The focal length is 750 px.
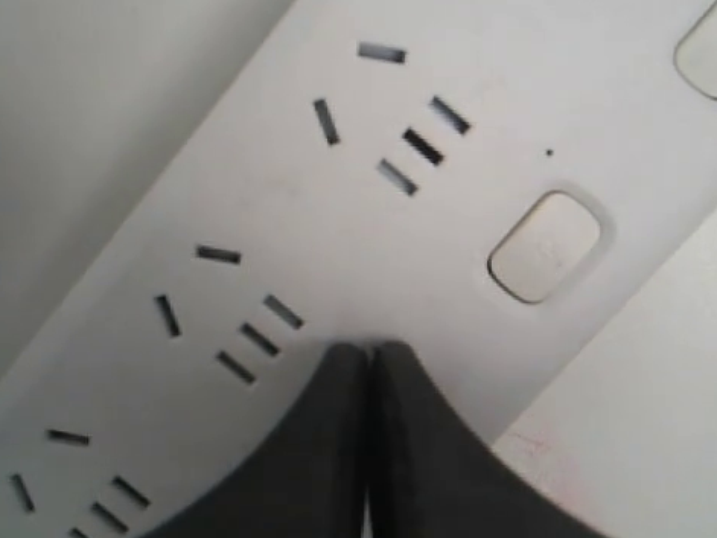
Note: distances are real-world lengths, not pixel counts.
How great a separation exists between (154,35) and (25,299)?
5.0 cm

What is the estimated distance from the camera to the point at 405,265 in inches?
4.41

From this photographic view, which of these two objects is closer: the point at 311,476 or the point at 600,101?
the point at 311,476

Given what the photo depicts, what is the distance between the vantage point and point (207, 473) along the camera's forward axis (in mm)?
122

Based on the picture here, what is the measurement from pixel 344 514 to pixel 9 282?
8.3cm

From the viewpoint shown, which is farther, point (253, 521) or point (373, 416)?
point (373, 416)

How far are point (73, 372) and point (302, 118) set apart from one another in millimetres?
54

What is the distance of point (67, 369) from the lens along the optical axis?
0.393 ft

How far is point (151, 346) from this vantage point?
0.118 meters

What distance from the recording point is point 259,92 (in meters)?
0.107

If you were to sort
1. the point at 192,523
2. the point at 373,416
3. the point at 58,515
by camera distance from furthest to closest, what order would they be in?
the point at 58,515 → the point at 373,416 → the point at 192,523

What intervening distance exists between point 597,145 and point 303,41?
44 mm

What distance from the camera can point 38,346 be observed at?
119mm

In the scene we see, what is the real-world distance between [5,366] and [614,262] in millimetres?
103

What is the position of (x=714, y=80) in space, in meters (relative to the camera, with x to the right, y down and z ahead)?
(0.049, -0.026, 0.103)

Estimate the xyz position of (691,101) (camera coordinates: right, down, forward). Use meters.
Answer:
(0.046, -0.023, 0.104)

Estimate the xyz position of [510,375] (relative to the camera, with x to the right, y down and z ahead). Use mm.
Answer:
(23, 16, 115)

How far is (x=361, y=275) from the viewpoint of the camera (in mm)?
113

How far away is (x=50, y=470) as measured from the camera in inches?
4.89

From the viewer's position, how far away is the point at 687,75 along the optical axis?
0.103m

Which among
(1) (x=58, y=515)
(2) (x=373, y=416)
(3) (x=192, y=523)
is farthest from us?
(1) (x=58, y=515)
